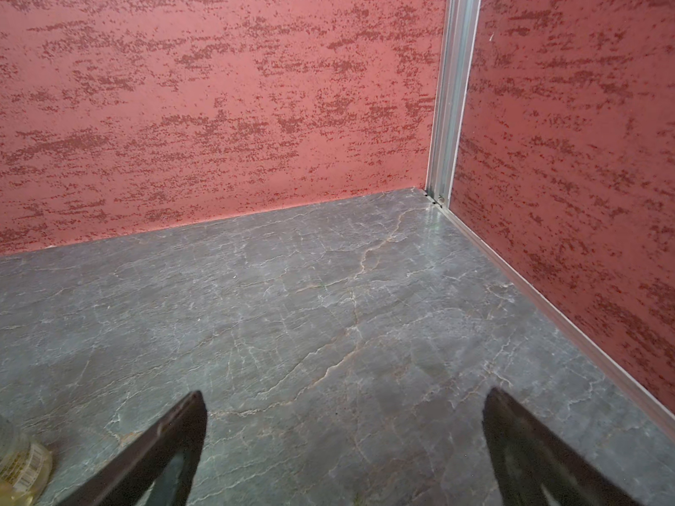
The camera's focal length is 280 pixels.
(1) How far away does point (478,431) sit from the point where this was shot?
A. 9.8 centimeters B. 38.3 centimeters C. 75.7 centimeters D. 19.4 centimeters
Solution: D. 19.4 centimeters
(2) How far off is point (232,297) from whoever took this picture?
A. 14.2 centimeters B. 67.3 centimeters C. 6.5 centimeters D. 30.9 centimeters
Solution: D. 30.9 centimeters
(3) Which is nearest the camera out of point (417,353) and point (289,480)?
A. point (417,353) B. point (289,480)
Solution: B. point (289,480)
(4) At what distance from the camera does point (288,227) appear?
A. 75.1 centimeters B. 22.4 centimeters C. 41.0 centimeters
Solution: C. 41.0 centimeters
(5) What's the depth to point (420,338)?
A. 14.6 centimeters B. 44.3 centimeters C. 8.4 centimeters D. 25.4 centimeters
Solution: D. 25.4 centimeters
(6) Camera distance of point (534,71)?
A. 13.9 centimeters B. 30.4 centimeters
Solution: B. 30.4 centimeters
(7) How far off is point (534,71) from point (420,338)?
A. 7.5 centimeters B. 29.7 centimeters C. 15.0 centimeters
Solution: B. 29.7 centimeters
